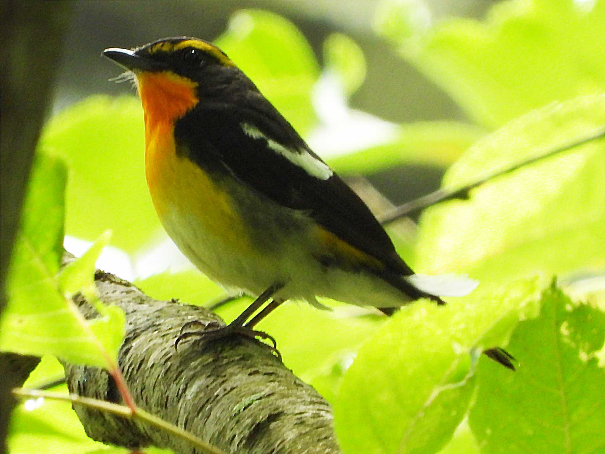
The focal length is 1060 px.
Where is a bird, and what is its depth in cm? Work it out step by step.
Pixel: (257, 194)
Edges: (109, 48), (508, 366)
Apparent size = √((508 - 109)² + (366 - 48)²) = 510 px
Actual size ≈ 12.3 cm
Depth = focal length · actual size / apparent size = 1060 · 12.3 / 510 = 25.6 cm
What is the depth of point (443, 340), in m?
0.14
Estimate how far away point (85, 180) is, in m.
0.21
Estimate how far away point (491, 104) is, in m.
0.22
